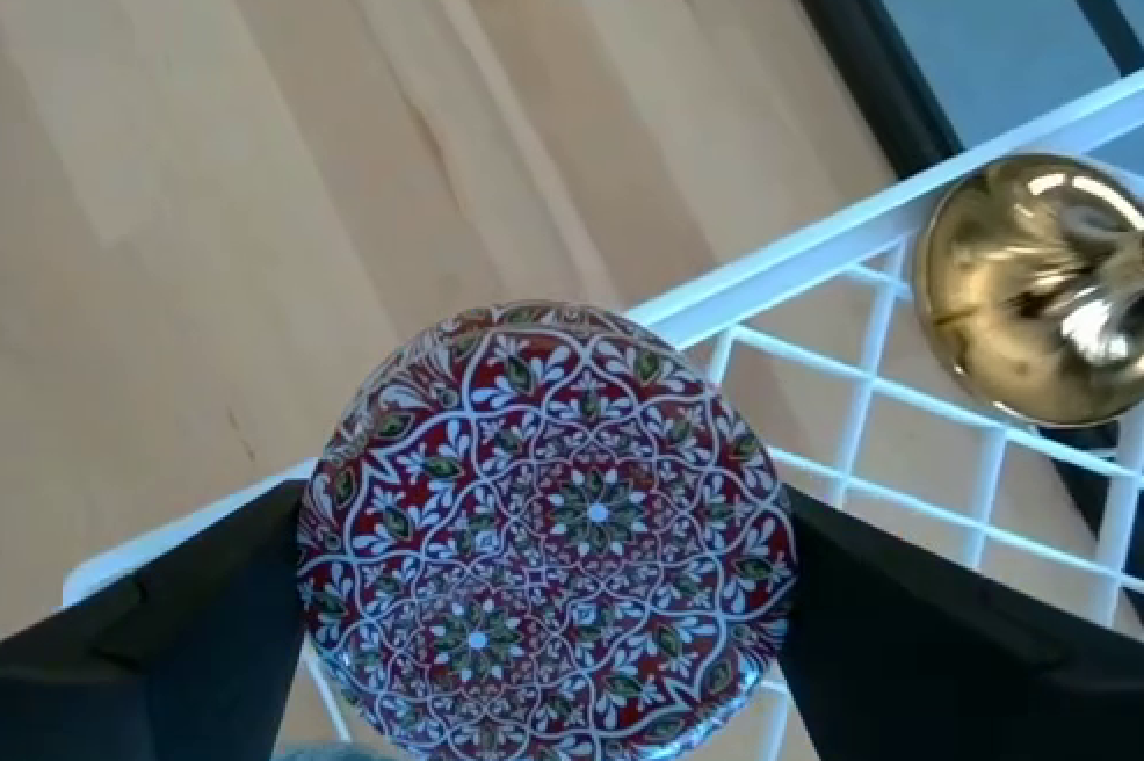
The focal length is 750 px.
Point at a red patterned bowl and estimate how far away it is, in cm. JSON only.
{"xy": [546, 576], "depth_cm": 8.8}
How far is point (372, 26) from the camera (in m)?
0.328
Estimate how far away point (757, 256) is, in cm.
16.7
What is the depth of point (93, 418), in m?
0.294
